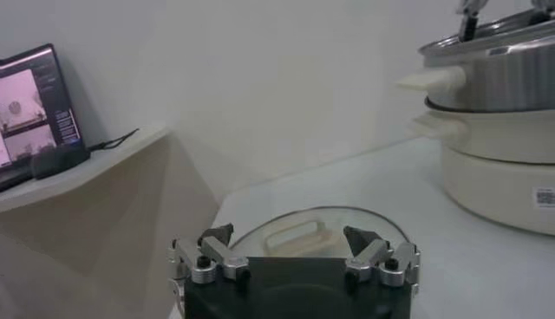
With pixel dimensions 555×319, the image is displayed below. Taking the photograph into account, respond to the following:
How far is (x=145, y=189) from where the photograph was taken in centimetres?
74.1

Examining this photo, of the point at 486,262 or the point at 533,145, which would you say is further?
the point at 486,262

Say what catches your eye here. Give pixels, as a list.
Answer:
- cover (303,232)

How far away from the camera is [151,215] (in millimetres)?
764

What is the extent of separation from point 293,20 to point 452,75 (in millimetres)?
394

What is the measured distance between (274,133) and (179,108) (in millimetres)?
231

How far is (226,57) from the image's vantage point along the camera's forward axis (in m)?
0.633

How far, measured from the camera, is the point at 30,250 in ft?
2.652

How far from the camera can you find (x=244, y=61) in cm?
63.3

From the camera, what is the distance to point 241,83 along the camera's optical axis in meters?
0.649

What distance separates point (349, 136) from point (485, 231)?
37.3 cm

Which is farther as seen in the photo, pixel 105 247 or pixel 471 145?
pixel 105 247

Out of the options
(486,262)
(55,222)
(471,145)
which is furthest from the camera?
(55,222)

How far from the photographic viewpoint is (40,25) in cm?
62.8

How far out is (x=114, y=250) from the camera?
80.0cm

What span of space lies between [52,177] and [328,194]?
1.545 ft

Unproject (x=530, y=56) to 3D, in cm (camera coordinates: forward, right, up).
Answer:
(25.0, 22.2, 9.2)

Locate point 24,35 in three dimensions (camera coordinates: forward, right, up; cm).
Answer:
(63.6, -57.2, 28.0)
